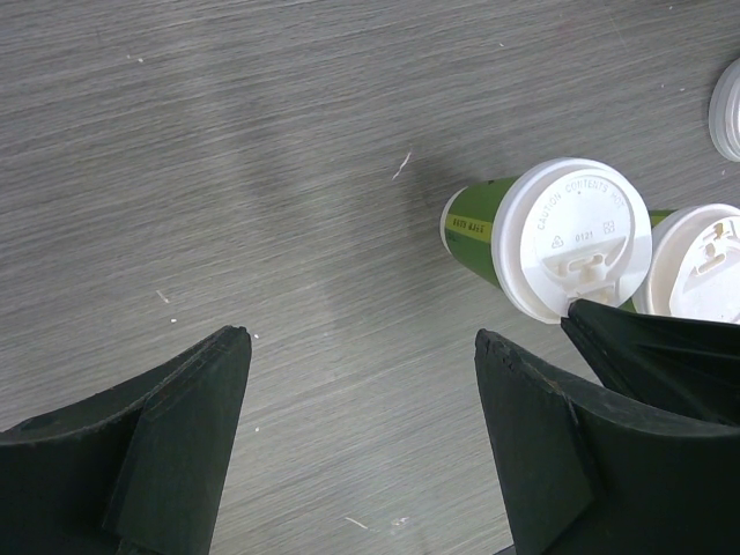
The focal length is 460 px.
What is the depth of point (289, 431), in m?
0.344
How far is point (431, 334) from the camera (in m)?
0.360
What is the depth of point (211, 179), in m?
0.291
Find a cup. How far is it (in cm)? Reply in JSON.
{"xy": [692, 280], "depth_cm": 26.7}
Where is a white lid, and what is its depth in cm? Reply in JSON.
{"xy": [571, 237], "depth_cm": 23.6}
